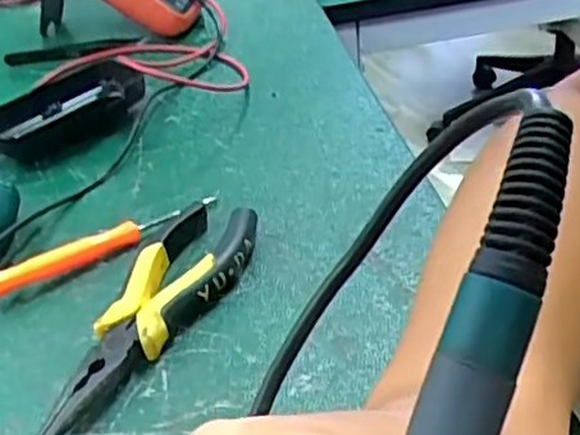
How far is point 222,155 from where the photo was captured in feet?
1.52

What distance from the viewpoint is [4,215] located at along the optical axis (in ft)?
1.33

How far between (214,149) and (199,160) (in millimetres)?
14

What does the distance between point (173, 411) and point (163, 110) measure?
0.26 meters

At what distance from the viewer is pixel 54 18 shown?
68.2cm

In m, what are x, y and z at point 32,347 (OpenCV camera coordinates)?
(-0.116, 0.059, 0.343)

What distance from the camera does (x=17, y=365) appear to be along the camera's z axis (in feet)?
1.10

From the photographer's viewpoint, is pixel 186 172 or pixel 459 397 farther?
pixel 186 172

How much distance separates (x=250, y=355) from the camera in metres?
0.32

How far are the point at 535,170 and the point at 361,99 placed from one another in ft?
1.25

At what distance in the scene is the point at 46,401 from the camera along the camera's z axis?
31.3 cm

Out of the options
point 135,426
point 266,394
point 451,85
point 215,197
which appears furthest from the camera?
point 451,85

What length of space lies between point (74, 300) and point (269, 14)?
360mm

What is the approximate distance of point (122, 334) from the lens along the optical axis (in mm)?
325

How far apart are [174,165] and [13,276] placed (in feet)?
0.42

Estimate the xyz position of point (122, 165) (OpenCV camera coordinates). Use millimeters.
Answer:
(-102, -32, 459)

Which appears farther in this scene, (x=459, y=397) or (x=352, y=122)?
(x=352, y=122)

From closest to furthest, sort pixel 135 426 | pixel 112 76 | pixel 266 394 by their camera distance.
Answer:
pixel 266 394, pixel 135 426, pixel 112 76

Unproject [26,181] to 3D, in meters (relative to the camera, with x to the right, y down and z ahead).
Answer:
(-0.160, -0.022, 0.459)

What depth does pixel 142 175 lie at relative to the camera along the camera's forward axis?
449mm

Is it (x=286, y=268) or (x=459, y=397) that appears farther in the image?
(x=286, y=268)

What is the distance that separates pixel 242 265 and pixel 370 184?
96 mm

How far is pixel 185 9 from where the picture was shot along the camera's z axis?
619mm
